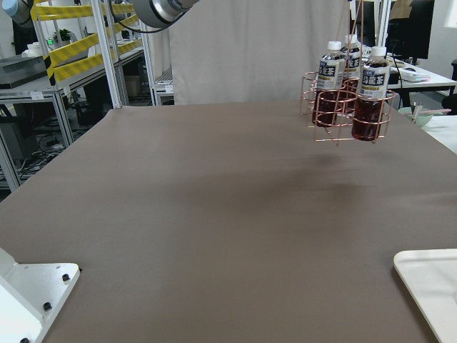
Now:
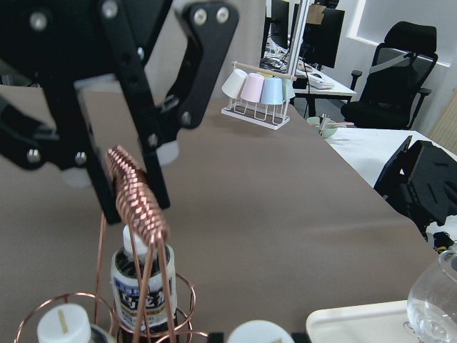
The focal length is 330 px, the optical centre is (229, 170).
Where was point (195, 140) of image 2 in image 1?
[288, 133]
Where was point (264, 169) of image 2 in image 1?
[354, 152]
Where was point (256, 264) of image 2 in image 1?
[349, 221]
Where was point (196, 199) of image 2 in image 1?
[293, 176]
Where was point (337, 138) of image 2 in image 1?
[433, 126]
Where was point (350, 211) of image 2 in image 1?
[442, 182]
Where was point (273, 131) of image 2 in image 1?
hidden
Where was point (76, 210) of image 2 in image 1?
[201, 186]
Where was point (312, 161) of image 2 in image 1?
[402, 144]
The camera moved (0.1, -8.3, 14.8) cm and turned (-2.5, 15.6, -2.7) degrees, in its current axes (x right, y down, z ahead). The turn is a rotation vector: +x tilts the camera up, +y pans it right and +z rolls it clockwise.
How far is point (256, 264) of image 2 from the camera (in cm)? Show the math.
In image 1: (349, 221)
Lens distortion: small
Without the rotation = (349, 221) rotated by (2.5, -15.6, 2.7) degrees = (252, 207)
Parallax in y = 207 - 264 = -57 px
Pixels from centre = 207 - 170 = 37 px
Depth = (focal length * move down - pixels from centre * move ahead) / parallax = (330 * (-8.3) - 37 * 14.8) / (-57) = (-2739 - 547.6) / (-57) = -3286.6 / (-57) = 57.7 cm
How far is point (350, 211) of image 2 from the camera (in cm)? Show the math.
In image 1: (442, 182)
Lens distortion: small
Without the rotation = (442, 182) rotated by (2.5, -15.6, 2.7) degrees = (331, 174)
Parallax in y = 174 - 211 = -37 px
Pixels from centre = 174 - 170 = 4 px
Depth = (focal length * move down - pixels from centre * move ahead) / parallax = (330 * (-8.3) - 4 * 14.8) / (-37) = (-2739 - 59.2) / (-37) = -2798.2 / (-37) = 75.6 cm
